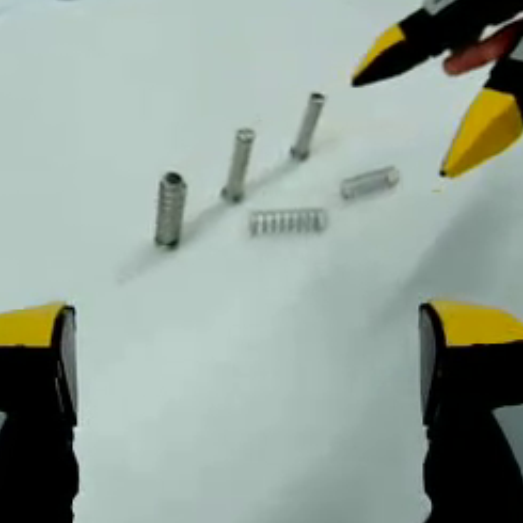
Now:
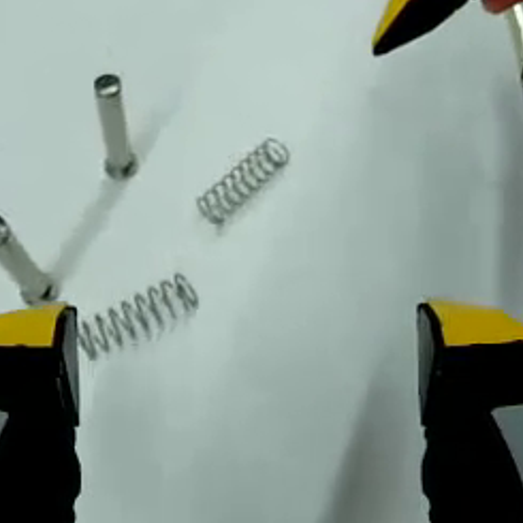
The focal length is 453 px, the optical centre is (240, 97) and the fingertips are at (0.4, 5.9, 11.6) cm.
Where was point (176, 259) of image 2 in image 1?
[320, 206]
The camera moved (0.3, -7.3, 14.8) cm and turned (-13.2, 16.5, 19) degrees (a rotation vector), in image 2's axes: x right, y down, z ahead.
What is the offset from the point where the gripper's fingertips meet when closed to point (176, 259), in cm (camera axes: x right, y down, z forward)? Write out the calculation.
Same point in image 1: (320, 206)
Lens distortion: small
Without the rotation = (320, 206) rotated by (13.2, -16.5, -19) degrees = (203, 91)
Disparity in y = 91 - 259 = -168 px
Pixels from centre = 91 - 97 = -6 px
Depth = (focal length · move down - pixels from centre · move ahead) / disparity = (453 · (-7.3) - (-6) · 14.8) / (-168) = (-3306.9 - (-88.8)) / (-168) = -3218.1 / (-168) = 19.2 cm
Right of the camera ≈ -2.9 cm
Down from the camera ≈ 7.2 cm
Offset = (right, down, depth) - fingertips = (-2.9, 7.2, 19.2) - (0.4, 5.9, 11.6) = (-3.3, 1.3, 7.6) cm
Is that point where the fingertips would close? no
